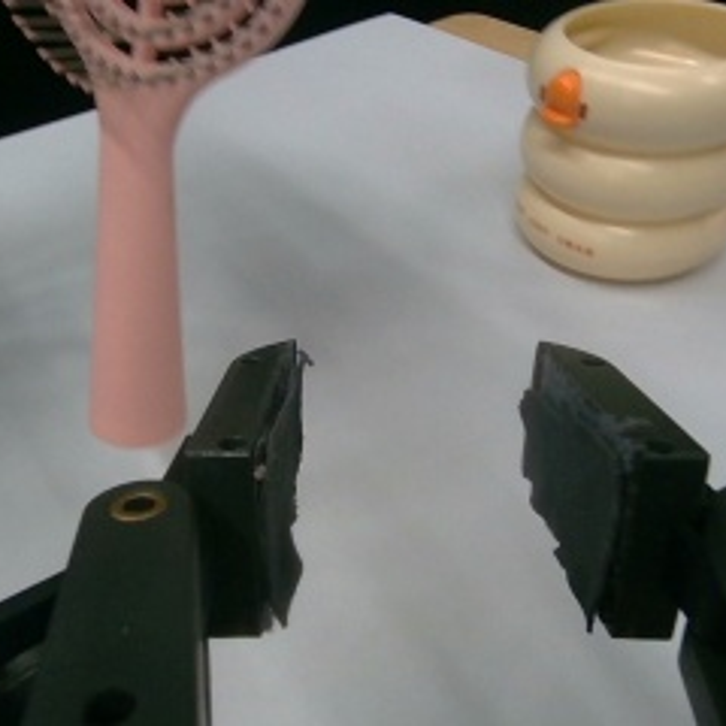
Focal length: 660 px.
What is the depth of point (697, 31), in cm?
29.0
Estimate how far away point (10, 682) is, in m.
0.065
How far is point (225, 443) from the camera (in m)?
0.078
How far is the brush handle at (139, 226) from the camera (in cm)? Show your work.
Physical size ≈ 9.9 cm
Endpoints: (139, 95), (139, 446)
Apparent size = 446 - 95 = 351 px
Depth = focal length · physical size / apparent size = 660 · 9.9 / 351 = 18.6 cm
